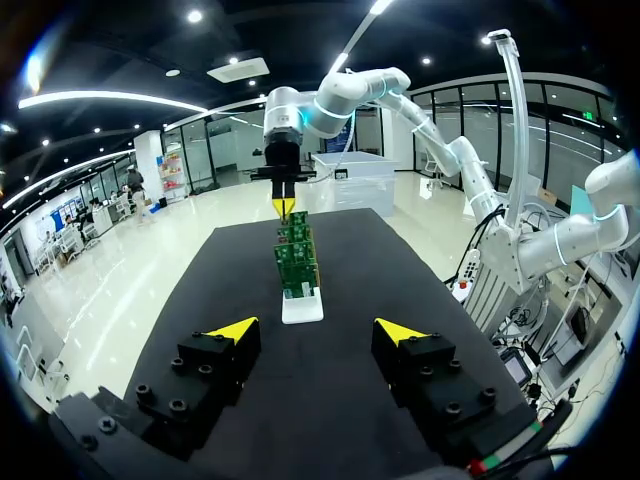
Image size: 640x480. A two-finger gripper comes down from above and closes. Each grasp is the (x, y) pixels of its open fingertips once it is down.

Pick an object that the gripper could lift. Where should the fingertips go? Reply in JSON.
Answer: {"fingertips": [[271, 261], [319, 250]]}

